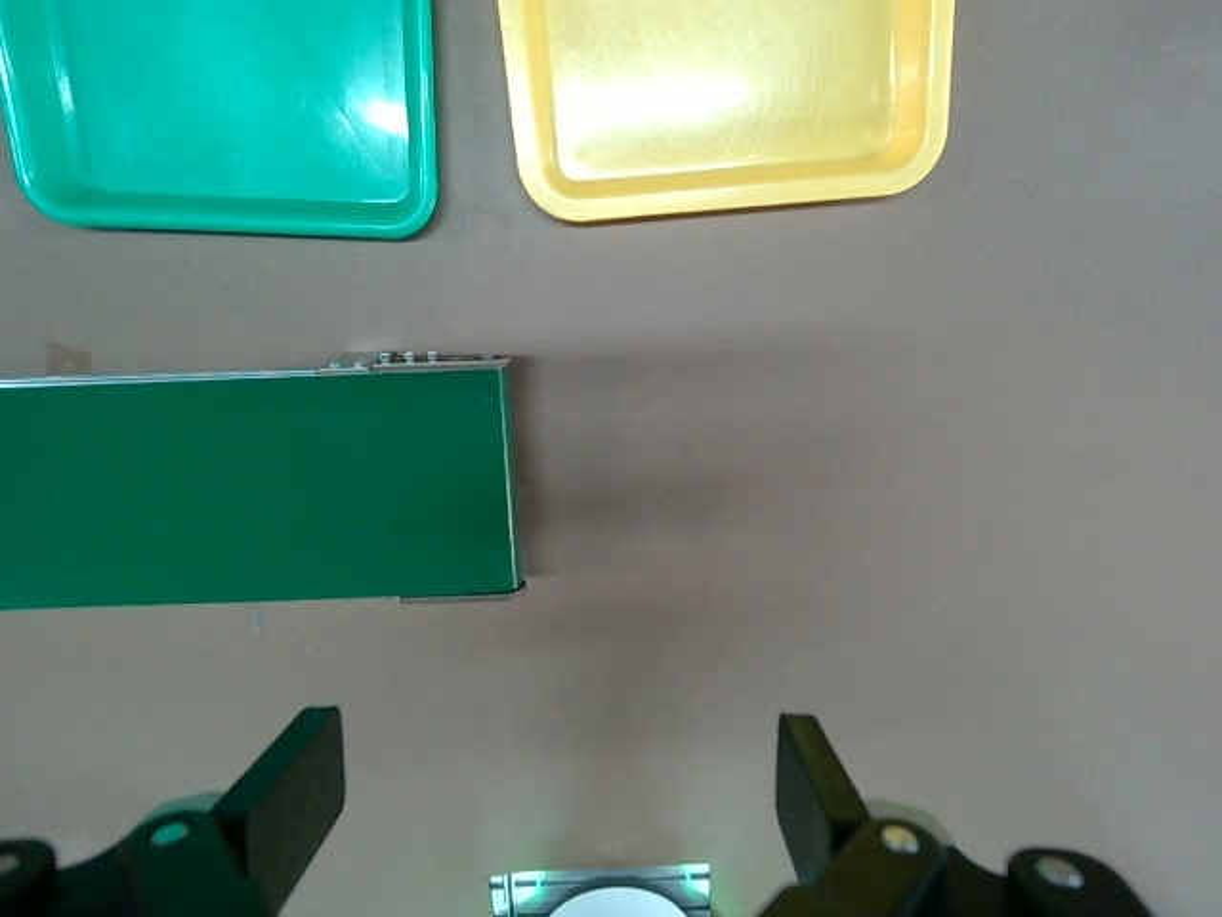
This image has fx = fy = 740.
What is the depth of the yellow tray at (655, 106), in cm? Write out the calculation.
Physical span ≈ 26.4 cm
Edges: (512, 110), (946, 110)
Span in pixels = 946 - 512 = 434 px
Distance from the camera = focal length × physical span / span in pixels = 740 × 26.4 / 434 = 45.0 cm
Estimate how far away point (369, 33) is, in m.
0.446
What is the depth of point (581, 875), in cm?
65.5
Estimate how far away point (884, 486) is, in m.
0.547
